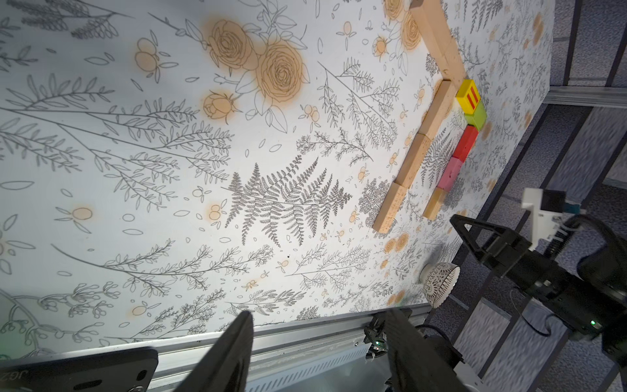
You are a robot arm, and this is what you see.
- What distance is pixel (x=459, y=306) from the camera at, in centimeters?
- 72.0 centimeters
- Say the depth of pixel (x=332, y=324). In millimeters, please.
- 387 millimeters
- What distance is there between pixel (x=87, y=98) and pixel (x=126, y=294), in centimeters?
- 13.4 centimeters
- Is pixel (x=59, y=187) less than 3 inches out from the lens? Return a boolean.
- false
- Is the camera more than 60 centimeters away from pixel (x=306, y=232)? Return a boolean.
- false
